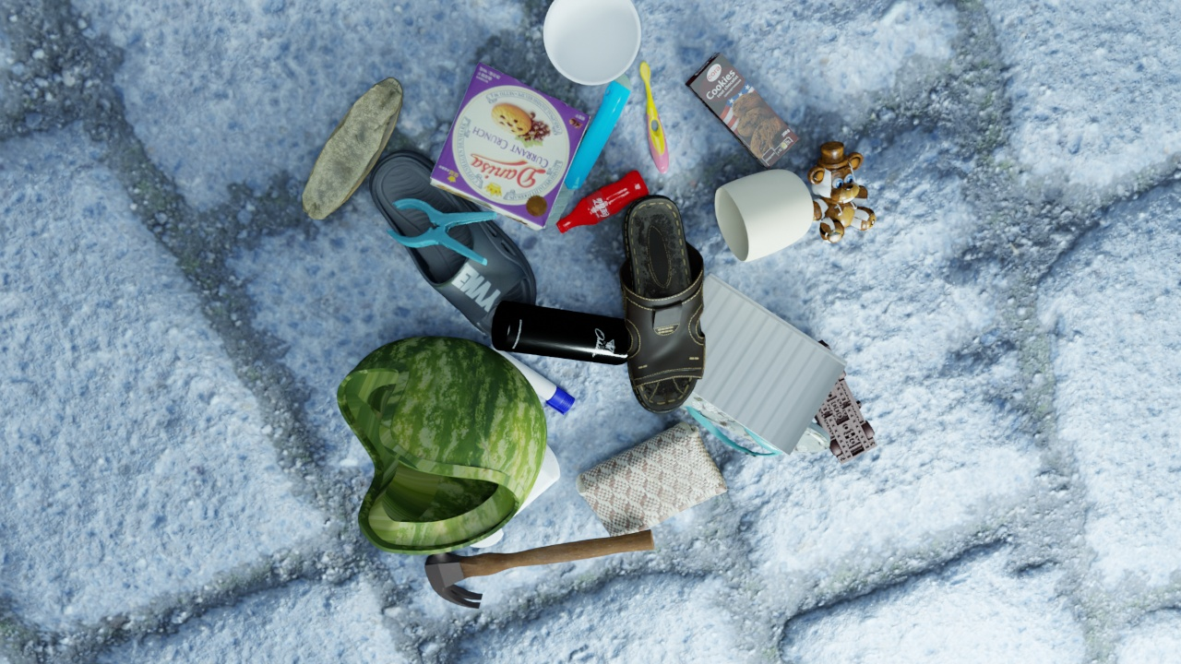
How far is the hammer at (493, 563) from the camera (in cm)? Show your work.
Edge pixels: (426, 575), (653, 548)
Actual span parallel to the image plane ≈ 32.0 cm
Span in pixels = √((653 - 426)² + (575 - 548)²) = 229 px
Focal length ≈ 850 px
Depth = focal length · actual span / span in pixels = 850 · 32.0 / 229 = 118.8 cm
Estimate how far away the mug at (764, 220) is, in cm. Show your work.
Edge pixels: (719, 228), (810, 195)
Actual span parallel to the image plane ≈ 11.9 cm
Span in pixels = √((810 - 719)² + (228 - 195)²) = 97 px
Depth = focal length · actual span / span in pixels = 850 · 11.9 / 97 = 104.3 cm
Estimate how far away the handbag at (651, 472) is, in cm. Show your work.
Edge pixels: (592, 510), (708, 451)
Actual span parallel to the image plane ≈ 17.9 cm
Span in pixels = √((708 - 592)² + (510 - 451)²) = 130 px
Depth = focal length · actual span / span in pixels = 850 · 17.9 / 130 = 117.0 cm
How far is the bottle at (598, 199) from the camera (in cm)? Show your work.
Edge pixels: (557, 228), (643, 180)
Actual span parallel to the image plane ≈ 12.1 cm
Span in pixels = √((643 - 557)² + (228 - 180)²) = 98 px
Depth = focal length · actual span / span in pixels = 850 · 12.1 / 98 = 104.9 cm
